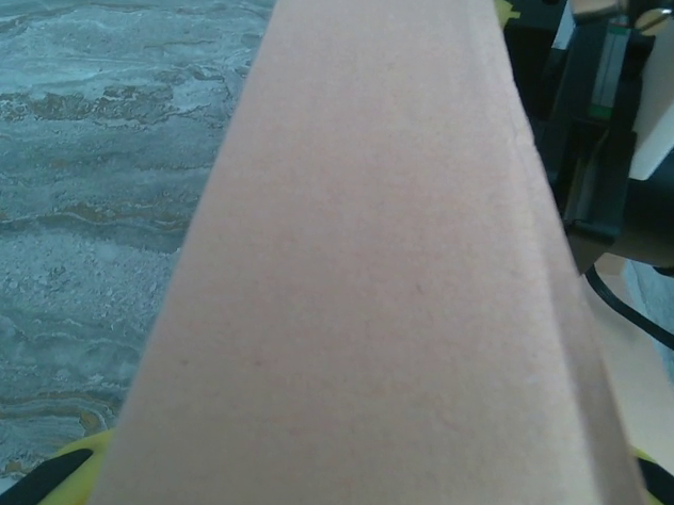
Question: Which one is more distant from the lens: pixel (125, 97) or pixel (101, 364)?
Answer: Pixel (125, 97) is more distant.

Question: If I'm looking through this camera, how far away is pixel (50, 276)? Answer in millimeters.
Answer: 231 millimeters, roughly.

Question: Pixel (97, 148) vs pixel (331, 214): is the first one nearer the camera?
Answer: No

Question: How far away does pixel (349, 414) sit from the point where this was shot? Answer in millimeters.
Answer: I'd say 47 millimeters.

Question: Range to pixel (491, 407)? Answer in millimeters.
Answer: About 47 millimeters from the camera.

